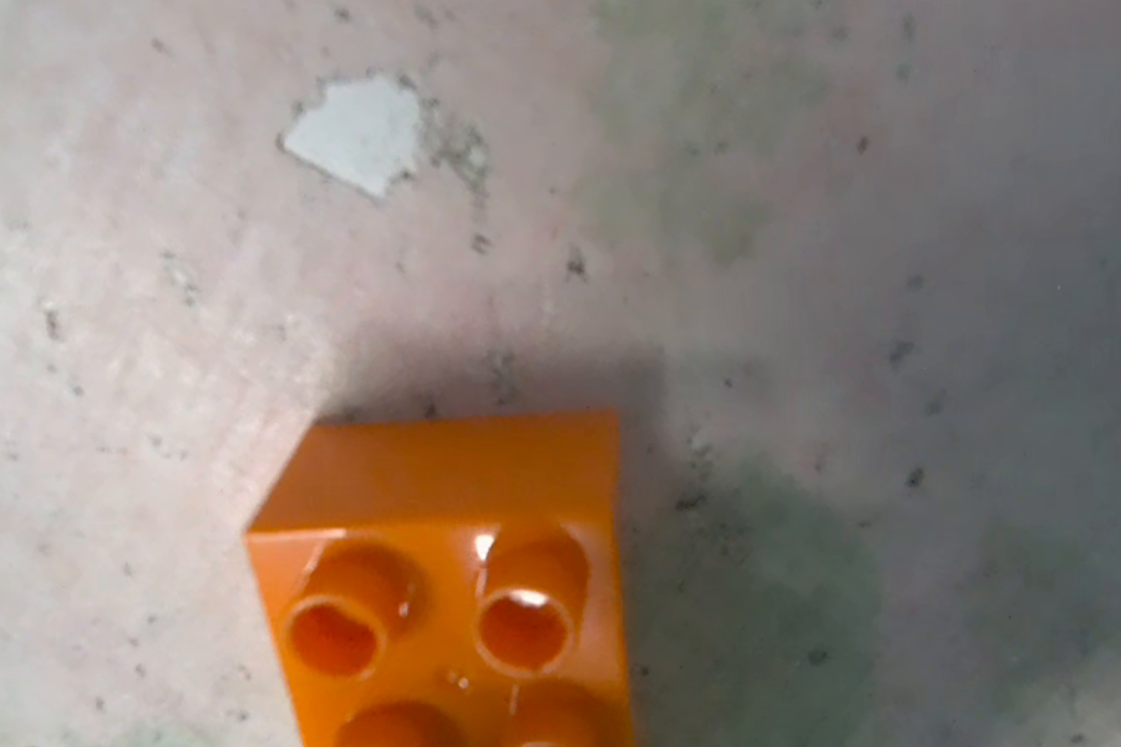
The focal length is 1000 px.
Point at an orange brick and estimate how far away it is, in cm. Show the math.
Pixel: (435, 535)
Edge pixels: (273, 635), (622, 614)
Size in the image = √((622 − 273)² + (635 − 614)²) = 350 px
Physical size ≈ 3.0 cm
Depth = focal length × physical size ÷ size in the image = 1000 × 3.0 ÷ 350 = 8.6 cm
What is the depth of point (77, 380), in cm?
10.1
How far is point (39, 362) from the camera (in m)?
0.10
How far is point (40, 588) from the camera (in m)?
0.11
